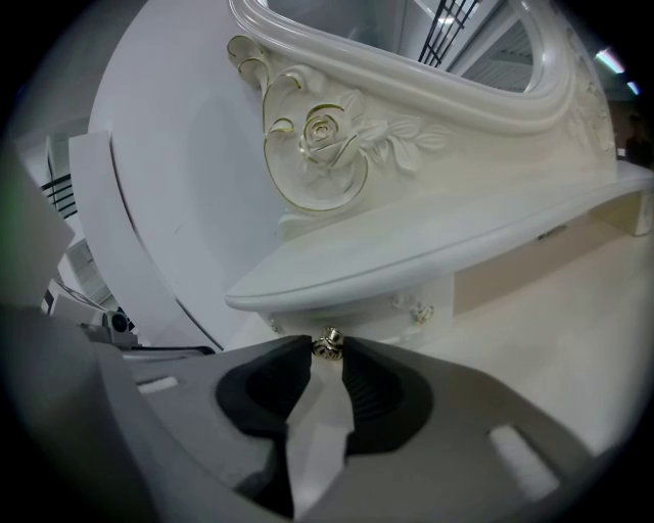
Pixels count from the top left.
(1) Report the depth value at the spot at pixel (x=278, y=202).
Solution: About 23.6cm.
(2) Is distance camera to the spot at pixel (x=412, y=159) smaller than 8cm?
Solution: No.
(3) What's the depth of the spot at pixel (x=284, y=171) in this frame?
Solution: About 17.3cm.
(4) Let me know the depth of the spot at pixel (x=250, y=150).
Solution: About 20.2cm.
(5) Tell me the distance from the camera to the spot at pixel (x=230, y=277).
Solution: About 36.2cm.
